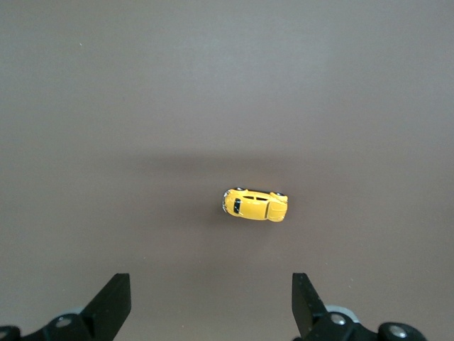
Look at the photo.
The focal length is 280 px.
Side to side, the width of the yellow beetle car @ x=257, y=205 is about 4.9 cm.
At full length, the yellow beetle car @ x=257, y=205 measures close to 10.8 cm.
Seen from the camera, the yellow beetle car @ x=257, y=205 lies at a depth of 44.8 cm.
